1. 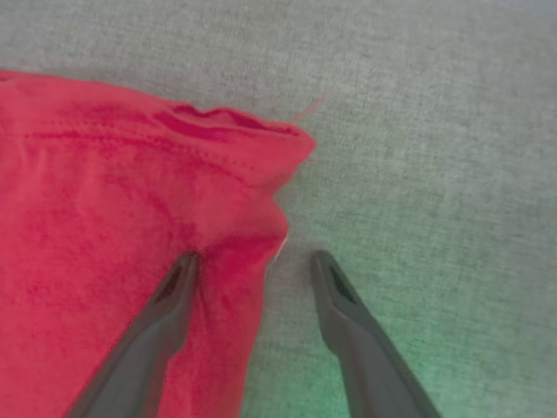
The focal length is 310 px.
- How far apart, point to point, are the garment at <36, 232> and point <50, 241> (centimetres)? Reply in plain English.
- About 0.6 centimetres, straight-line.
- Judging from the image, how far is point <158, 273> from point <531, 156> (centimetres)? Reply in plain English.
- Around 13.6 centimetres.
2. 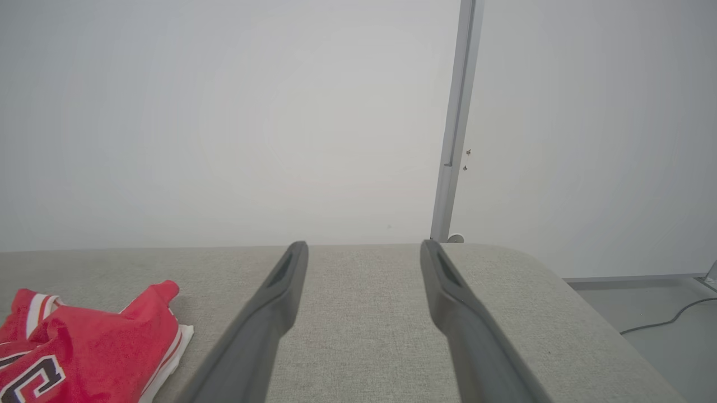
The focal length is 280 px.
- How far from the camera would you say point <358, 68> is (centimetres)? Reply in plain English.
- 50.7 centimetres from the camera.
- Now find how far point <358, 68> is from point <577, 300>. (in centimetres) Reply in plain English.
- Just about 50.7 centimetres.
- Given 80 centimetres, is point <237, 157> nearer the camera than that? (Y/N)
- Y.
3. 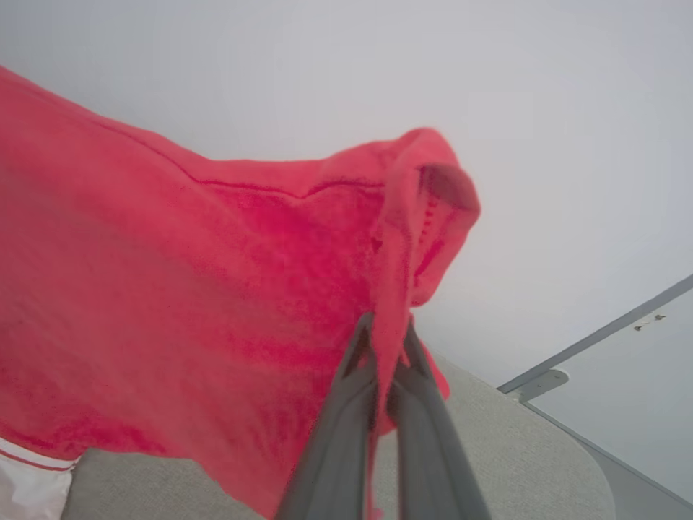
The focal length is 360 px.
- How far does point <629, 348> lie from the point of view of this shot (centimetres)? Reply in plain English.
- 51.5 centimetres from the camera.
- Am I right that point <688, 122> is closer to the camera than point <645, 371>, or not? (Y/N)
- Y.
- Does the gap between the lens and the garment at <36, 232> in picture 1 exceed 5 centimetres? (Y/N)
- Y.
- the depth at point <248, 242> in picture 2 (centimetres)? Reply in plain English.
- Depth: 62.9 centimetres.
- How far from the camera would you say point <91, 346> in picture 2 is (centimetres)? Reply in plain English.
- It's 19.5 centimetres away.
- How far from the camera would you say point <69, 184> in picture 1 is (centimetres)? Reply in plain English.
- Roughly 9.9 centimetres.
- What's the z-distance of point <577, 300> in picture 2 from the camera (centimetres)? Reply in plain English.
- About 37.7 centimetres.
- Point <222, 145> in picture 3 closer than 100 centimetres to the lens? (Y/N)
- Y.
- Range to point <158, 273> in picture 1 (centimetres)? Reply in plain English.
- I'd estimate 10.0 centimetres.
